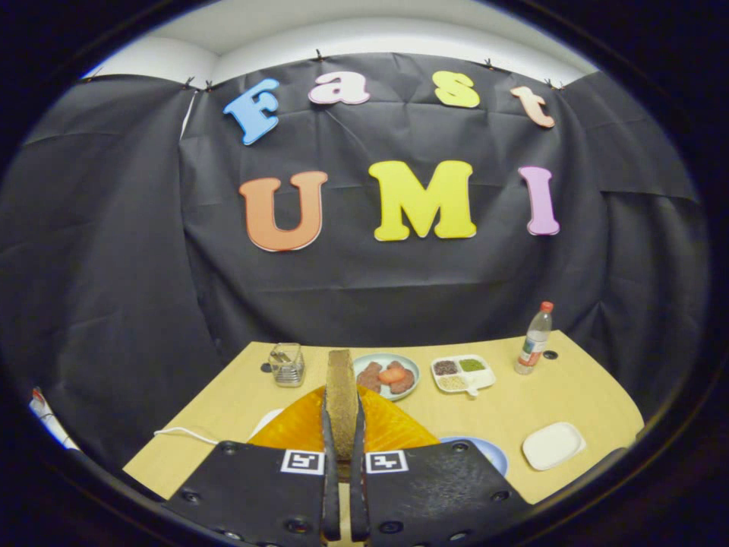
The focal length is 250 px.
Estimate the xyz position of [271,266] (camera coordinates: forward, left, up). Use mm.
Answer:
(807, 322, 30)

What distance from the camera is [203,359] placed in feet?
2.548

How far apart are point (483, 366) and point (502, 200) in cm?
62.8

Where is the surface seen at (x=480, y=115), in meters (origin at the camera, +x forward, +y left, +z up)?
(0.658, -0.458, 0.695)

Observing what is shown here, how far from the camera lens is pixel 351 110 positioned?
693 mm

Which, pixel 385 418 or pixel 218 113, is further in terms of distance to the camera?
pixel 218 113

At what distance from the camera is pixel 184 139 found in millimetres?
661

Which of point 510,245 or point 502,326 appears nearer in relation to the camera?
point 510,245

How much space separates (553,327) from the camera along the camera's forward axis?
808mm

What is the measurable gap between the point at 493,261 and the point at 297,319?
740 mm

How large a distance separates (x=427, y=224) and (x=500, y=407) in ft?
2.149

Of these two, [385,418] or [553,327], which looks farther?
[553,327]

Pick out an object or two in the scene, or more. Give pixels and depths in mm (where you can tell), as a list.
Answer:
- small white dish (553,445)
- small metal toaster-like rack (286,365): 530 mm
- bottle (534,338): 478 mm
- blue plate (491,453)
- white cable (200,437)
- wooden table (571,394)

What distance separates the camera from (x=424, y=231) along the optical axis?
78.0 cm

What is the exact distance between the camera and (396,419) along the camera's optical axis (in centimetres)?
8.8

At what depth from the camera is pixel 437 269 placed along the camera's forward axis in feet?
2.619

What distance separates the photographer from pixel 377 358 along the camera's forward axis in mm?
647

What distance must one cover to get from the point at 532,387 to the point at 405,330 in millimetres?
506
